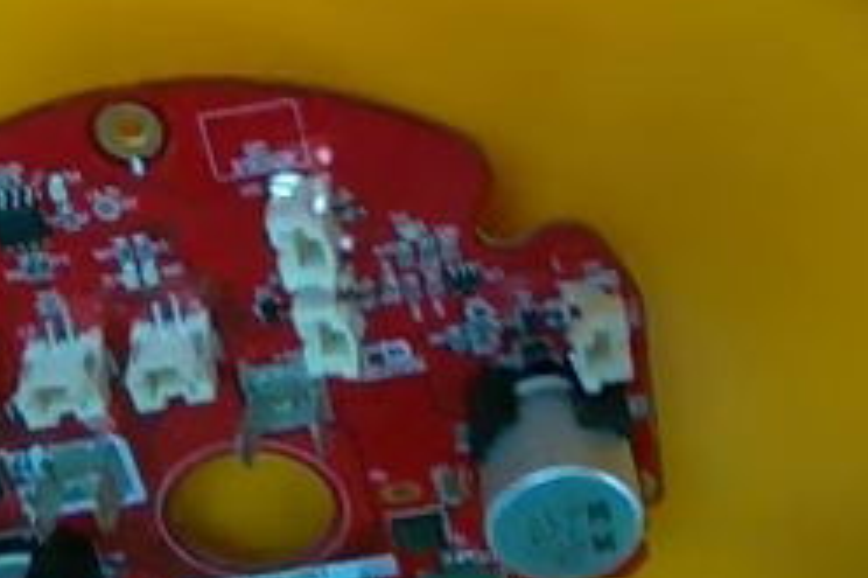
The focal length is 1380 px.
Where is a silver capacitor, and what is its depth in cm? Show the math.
Location: (554, 499)
Edges: (481, 487), (634, 472)
Size in the image = sqrt((634 - 481)^2 + (487 - 472)^2) = 154 px
Real size ≈ 1.5 cm
Distance = focal length * real size / size in the image = 1380 * 1.5 / 154 = 13.4 cm
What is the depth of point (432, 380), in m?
0.147
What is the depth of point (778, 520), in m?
0.166
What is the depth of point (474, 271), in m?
0.142
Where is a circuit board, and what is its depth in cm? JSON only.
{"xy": [75, 317], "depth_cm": 14.1}
